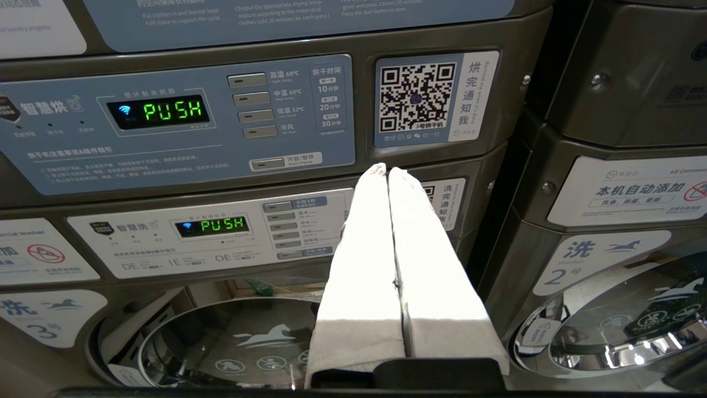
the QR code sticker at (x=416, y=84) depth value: 30.5 centimetres.
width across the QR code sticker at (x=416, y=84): 6.4 centimetres.
